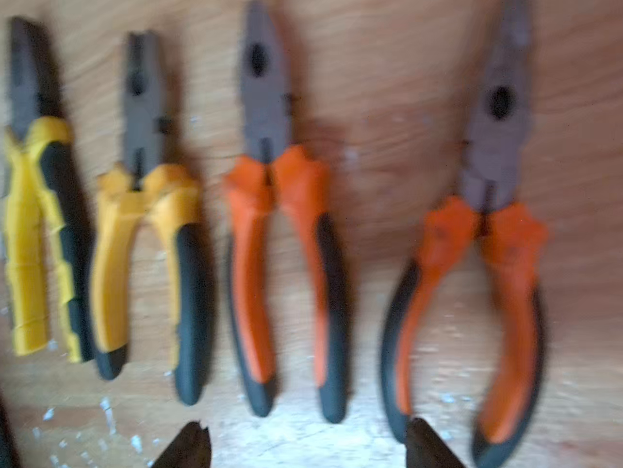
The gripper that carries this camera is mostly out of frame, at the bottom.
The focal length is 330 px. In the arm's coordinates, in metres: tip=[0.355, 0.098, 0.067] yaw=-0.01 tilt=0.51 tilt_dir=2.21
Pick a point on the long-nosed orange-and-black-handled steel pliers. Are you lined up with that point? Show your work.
Long-nosed orange-and-black-handled steel pliers: pixel (481, 213)
Spot straight below the gripper: (337, 380)
Gap right in the picture ≈ 0.050 m
Gap up in the picture ≈ 0.063 m
Picture right, in the arm's axes = (cos(yaw), sin(yaw)) = (cos(-0.01), sin(-0.01)) = (1.000, -0.010)
Picture up, in the arm's axes = (-sin(yaw), cos(yaw)) = (0.010, 1.000)
Move = gap right × picture right + gap up × picture up = 0.050 × (1.000, -0.010) + 0.063 × (0.010, 1.000) = (0.051, 0.062) m
New position = tip + move = (0.355, 0.098) + (0.051, 0.062) = (0.406, 0.160) m
Length of the move = √(0.051² + 0.062²) = 0.080 m
Lined up (within 0.02 m)? 0.080 ≥ 0.02, so no
